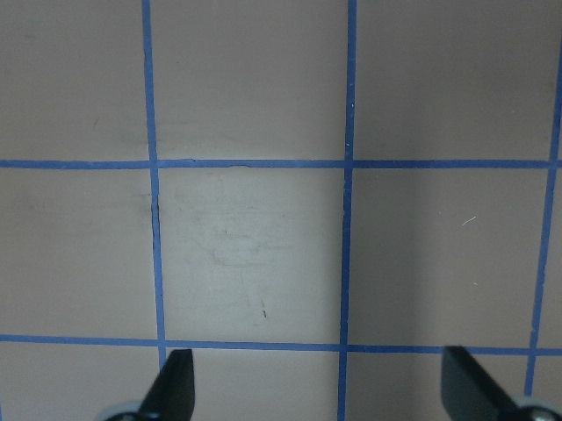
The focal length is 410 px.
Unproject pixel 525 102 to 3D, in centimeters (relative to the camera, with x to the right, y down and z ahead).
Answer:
(28.0, -12.5, 47.1)

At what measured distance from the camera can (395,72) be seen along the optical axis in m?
0.473

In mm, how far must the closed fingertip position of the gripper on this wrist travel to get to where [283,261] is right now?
355

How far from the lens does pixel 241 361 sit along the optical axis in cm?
53.8

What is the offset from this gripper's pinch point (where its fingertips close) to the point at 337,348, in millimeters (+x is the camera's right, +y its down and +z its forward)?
(57, 122, 368)

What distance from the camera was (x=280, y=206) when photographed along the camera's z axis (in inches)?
19.86

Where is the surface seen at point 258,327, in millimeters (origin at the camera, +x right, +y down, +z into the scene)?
(-34, 154, 530)

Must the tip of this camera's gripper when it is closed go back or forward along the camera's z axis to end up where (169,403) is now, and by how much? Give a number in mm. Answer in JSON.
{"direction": "back", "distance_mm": 43}

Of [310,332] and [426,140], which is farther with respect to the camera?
[310,332]

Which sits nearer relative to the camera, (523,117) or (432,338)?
(523,117)

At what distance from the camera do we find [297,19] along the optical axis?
1.543 feet

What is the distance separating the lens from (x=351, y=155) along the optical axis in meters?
0.491

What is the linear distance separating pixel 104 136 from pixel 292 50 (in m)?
0.252

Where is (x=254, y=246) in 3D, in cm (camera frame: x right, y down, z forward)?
(-3.9, 4.7, 51.4)

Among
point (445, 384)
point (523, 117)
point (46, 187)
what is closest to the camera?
point (445, 384)

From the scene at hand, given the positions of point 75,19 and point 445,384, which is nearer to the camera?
point 445,384

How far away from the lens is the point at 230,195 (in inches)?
19.91

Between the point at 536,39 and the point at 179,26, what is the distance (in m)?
0.412

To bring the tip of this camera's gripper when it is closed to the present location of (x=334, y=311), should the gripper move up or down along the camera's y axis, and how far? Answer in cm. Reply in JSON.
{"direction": "down", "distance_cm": 7.3}

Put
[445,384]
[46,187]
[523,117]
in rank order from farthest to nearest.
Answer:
1. [46,187]
2. [523,117]
3. [445,384]

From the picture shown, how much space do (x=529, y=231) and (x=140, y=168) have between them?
0.485 m

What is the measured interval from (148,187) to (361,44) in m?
0.309

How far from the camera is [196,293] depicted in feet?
1.731

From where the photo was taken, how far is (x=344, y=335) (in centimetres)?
52.5

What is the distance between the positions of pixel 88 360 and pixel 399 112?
519mm

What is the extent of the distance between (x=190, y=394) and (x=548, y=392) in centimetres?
56.0

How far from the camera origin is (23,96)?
0.500 metres
